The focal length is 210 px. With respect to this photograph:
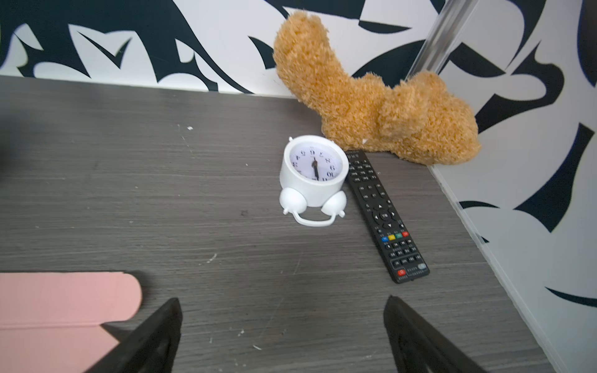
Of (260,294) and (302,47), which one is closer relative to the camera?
(260,294)

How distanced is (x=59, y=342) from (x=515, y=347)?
41.7 centimetres

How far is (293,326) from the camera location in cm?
19.5

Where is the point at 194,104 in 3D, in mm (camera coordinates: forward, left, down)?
(400, 179, -149)

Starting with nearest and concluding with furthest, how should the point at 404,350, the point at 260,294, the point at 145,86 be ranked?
the point at 404,350, the point at 260,294, the point at 145,86

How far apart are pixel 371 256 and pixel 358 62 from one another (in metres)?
0.388

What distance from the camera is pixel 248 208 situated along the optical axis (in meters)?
0.269

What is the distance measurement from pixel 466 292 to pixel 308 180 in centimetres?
21.5

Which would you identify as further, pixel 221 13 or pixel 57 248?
pixel 221 13

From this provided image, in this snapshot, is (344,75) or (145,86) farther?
(145,86)

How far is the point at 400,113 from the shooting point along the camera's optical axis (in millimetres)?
242

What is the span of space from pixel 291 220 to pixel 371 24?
0.398 m

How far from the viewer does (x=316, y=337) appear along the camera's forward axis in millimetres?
192

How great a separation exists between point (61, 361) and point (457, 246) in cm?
42.1

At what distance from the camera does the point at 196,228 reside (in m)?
0.243

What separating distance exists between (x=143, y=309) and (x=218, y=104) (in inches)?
13.23

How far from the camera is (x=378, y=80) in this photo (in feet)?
1.109

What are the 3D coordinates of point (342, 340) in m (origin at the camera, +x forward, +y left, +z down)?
(0.193, -0.051, 0.131)

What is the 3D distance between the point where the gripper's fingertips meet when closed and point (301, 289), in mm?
130

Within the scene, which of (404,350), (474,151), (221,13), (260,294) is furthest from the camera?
(221,13)

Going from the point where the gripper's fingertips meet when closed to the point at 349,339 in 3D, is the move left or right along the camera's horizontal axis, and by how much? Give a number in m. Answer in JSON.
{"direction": "right", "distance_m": 0.057}

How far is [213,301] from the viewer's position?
7.88 inches

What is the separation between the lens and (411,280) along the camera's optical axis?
0.771 feet

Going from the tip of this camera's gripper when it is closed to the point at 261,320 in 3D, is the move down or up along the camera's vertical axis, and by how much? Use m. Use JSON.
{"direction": "down", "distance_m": 0.065}

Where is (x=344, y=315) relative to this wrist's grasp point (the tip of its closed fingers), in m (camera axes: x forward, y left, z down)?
(0.111, -0.055, 0.067)

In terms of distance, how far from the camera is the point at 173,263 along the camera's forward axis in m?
0.217

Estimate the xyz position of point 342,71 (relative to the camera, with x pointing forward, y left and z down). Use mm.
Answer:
(275, -73, -144)
